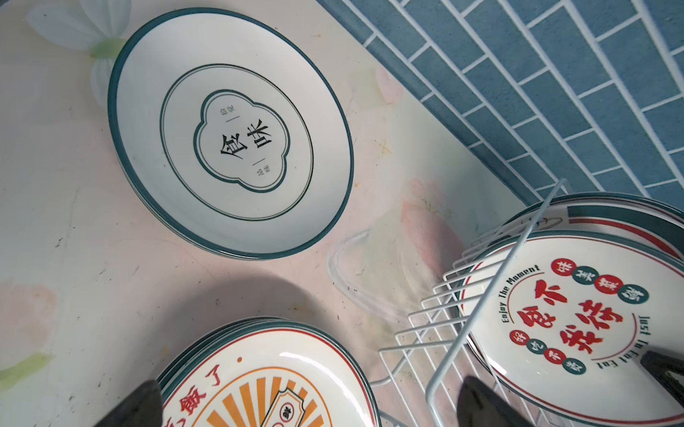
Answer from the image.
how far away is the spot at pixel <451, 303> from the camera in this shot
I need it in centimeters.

The depth is 35.3 cm.

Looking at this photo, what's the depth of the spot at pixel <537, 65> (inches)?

The spot at pixel <537, 65> sits about 16.5 in away.

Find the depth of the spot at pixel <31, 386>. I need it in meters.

Approximately 0.151 m.

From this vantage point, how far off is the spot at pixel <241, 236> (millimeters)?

225 mm, roughly.

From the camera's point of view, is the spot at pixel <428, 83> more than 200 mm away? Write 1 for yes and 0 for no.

1

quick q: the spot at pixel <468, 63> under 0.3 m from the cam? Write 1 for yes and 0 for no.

0

